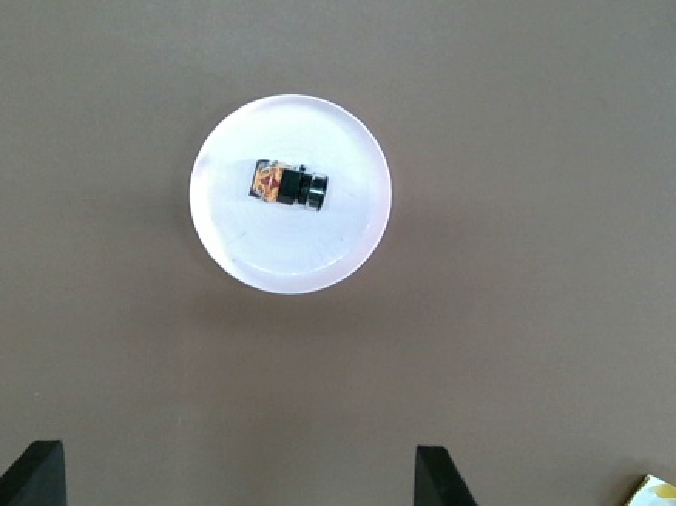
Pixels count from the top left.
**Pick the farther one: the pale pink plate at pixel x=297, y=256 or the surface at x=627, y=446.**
The surface at x=627, y=446

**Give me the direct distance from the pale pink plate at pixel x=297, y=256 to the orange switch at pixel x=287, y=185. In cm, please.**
7.9 cm

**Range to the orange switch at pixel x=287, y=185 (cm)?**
53.0 cm

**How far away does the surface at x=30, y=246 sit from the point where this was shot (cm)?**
54.9 cm

